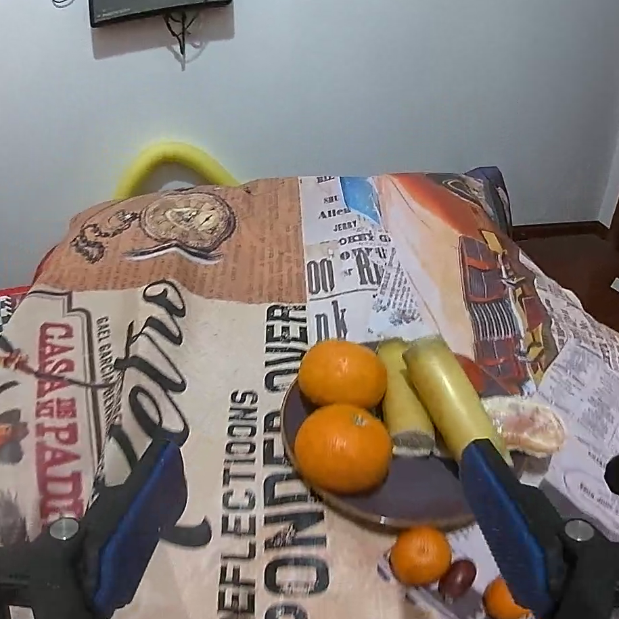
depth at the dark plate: 0.269 meters.
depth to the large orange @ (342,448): 0.245 meters.
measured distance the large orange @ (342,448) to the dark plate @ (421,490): 0.074 meters.
